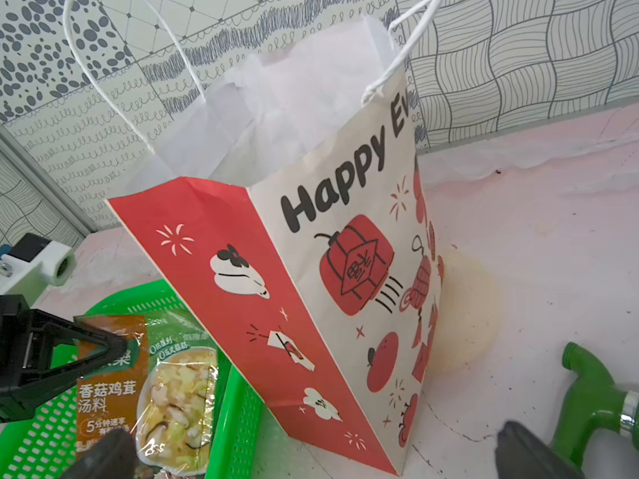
**Question:** Given that the basket at (31,455) won't move, must the packet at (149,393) go left or right to reach it?
**Answer:** Left.

**Question:** which way vertically in the image should the gripper go to back away from the basket at (31,455), down or up?
**Answer:** Up.

